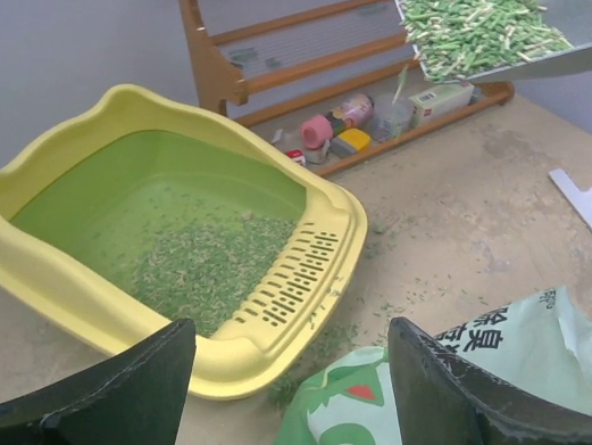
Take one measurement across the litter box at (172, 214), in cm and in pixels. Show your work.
Actual size ≈ 26.9 cm
Edge pixels: (92, 345), (230, 120)
Size in pixels = sqrt((230 - 92)^2 + (345 - 120)^2) = 264 px
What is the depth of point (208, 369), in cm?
35.3
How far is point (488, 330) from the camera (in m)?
0.284
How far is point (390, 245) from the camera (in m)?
0.566
